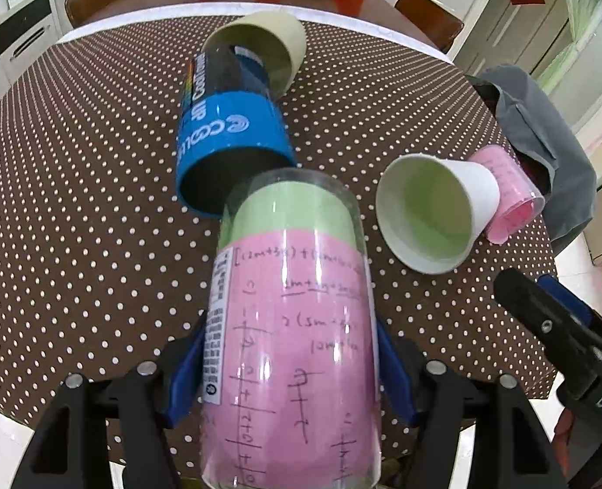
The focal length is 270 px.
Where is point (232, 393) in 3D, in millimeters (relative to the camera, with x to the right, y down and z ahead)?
(-19, 43, 67)

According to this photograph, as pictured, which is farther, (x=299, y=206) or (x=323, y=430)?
(x=299, y=206)

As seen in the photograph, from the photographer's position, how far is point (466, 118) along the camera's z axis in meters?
0.280

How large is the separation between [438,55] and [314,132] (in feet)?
1.413

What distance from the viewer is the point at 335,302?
81 mm

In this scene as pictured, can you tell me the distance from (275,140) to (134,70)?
23.5cm

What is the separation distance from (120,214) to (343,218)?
0.138m

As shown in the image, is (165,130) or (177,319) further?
(165,130)

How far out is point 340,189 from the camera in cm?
10.6

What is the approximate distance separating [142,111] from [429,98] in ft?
1.042

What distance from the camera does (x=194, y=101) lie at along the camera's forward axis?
116mm

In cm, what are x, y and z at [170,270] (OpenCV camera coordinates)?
(-7.3, 1.5, 13.7)

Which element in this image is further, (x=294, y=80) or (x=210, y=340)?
(x=294, y=80)

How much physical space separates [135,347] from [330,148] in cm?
18.7

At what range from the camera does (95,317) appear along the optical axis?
11.5 centimetres

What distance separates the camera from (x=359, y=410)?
6.8 centimetres

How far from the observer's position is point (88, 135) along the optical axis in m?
0.161

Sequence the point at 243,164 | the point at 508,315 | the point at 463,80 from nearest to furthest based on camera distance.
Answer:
1. the point at 243,164
2. the point at 508,315
3. the point at 463,80

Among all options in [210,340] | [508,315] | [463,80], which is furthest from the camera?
[463,80]

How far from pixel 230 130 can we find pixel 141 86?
0.604 feet

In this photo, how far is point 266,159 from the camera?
11.9 cm

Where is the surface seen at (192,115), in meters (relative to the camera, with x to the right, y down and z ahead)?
(-0.052, -0.063, 0.112)

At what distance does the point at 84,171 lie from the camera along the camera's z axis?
0.486 ft
